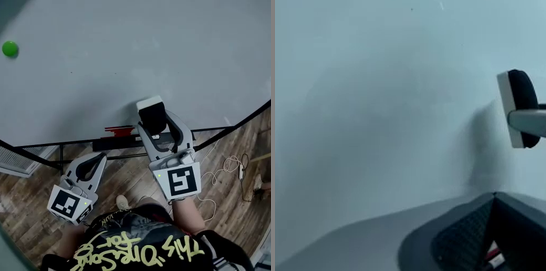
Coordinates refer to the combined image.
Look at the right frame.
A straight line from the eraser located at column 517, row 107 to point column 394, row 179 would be 0.164m long.
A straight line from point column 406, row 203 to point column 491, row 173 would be 0.128m long.
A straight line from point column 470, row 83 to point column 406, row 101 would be 0.091m long.
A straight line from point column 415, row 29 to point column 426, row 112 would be 0.096m long.
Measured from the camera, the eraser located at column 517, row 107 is 0.174m away.
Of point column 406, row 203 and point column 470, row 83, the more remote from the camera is point column 470, row 83.
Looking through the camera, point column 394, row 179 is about 0.174m away.
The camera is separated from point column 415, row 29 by 0.175m.
